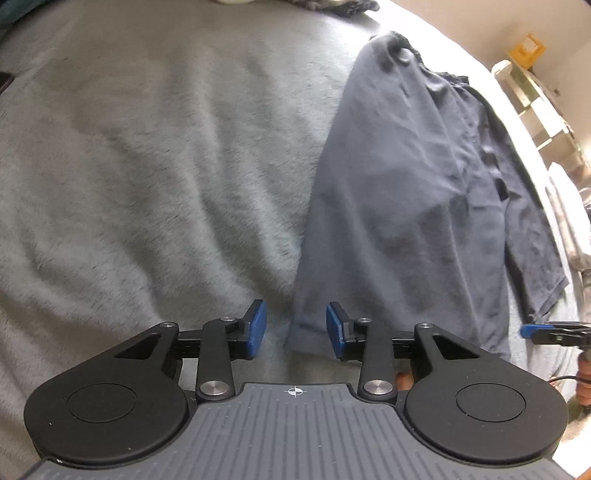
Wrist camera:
What distance is there between the wide grey fleece blanket @ (148, 166) and the dark grey garment @ (417, 207)? Roughly is fine. Tell me briefly.
About 215 mm.
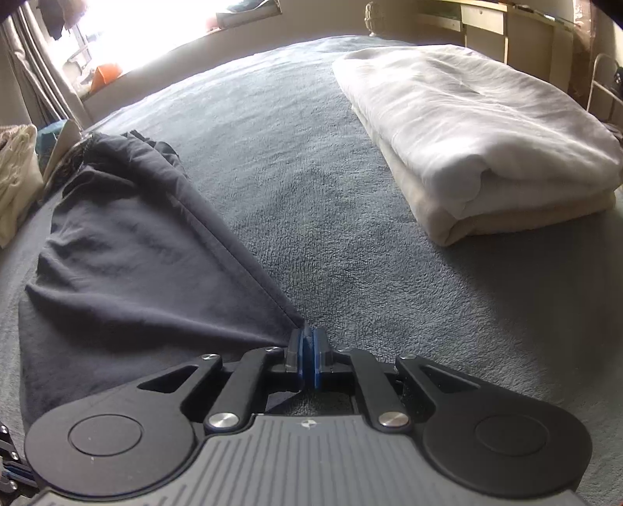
What distance is there between point (229, 235) and the garment @ (129, 265)? Roughly is fine. Tell me briefly.
About 107 mm.
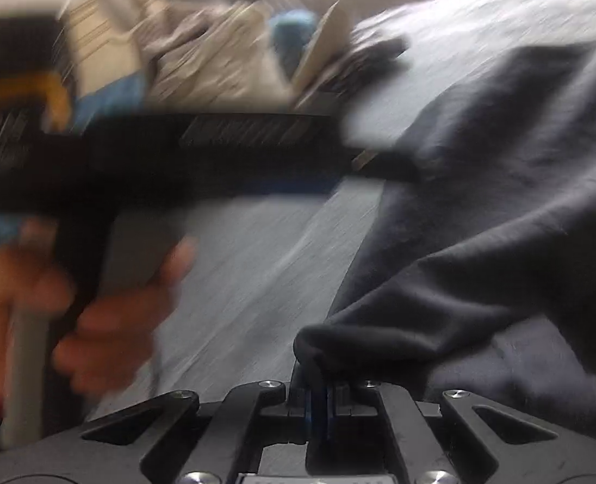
What distance is there between point (177, 38) and point (355, 49)? Roughly is fine. Tell me briefly.
About 305 mm.
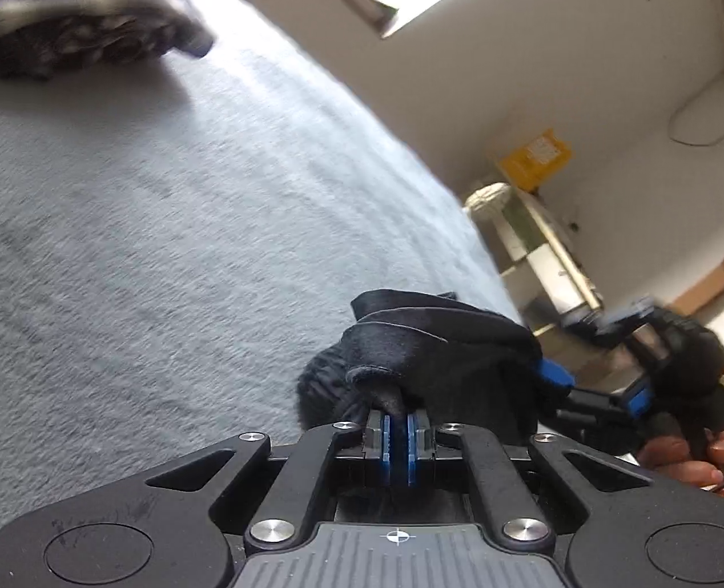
What distance is there between the grey-blue bed blanket @ (141, 217) and the shelf @ (547, 251)? Roughly is fine. Tell me briefly.
About 1392 mm.
